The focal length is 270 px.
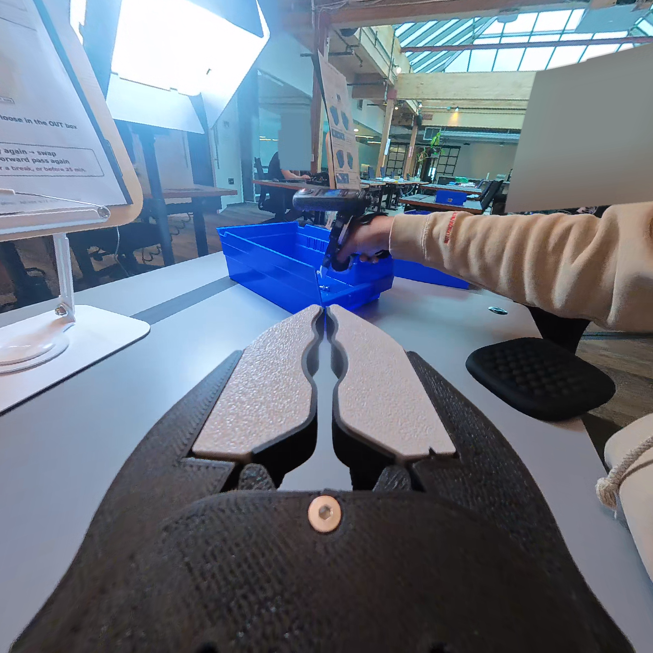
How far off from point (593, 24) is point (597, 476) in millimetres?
5401

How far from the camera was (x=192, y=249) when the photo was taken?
10.090 ft

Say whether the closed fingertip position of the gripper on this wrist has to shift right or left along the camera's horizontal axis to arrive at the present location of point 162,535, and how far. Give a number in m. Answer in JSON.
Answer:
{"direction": "left", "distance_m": 0.028}

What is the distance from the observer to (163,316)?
0.430m

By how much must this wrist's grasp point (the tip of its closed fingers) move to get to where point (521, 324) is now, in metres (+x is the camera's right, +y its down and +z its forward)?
(0.366, 0.006, 0.369)

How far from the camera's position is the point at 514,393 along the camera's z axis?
321 millimetres

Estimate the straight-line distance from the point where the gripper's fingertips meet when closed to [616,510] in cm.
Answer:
29.0

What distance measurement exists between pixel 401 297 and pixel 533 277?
252 millimetres

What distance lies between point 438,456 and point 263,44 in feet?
1.982

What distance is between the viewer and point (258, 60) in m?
4.870

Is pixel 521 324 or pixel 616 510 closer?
pixel 616 510

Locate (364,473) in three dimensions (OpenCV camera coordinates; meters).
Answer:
(0.010, 0.040, 0.074)

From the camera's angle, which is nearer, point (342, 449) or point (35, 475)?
point (342, 449)

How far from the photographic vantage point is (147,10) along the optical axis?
355mm

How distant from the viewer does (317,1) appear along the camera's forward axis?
4024mm

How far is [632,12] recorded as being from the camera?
2.845m

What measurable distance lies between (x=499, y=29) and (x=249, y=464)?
7.669m

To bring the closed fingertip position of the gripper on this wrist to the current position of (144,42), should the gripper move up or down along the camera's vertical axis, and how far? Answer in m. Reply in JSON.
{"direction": "up", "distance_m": 0.424}

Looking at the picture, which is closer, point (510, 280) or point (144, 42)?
point (510, 280)

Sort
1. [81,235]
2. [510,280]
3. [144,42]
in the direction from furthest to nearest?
1. [81,235]
2. [144,42]
3. [510,280]

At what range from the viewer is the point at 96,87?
32.3 centimetres

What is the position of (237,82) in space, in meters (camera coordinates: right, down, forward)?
(-0.160, -0.437, 0.492)

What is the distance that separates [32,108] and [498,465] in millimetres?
462

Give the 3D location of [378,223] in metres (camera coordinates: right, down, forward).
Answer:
(0.085, -0.169, 0.450)

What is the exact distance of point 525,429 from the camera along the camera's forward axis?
0.294 meters

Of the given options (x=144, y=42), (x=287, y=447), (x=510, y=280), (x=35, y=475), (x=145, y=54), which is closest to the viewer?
(x=287, y=447)

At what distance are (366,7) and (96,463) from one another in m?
5.988
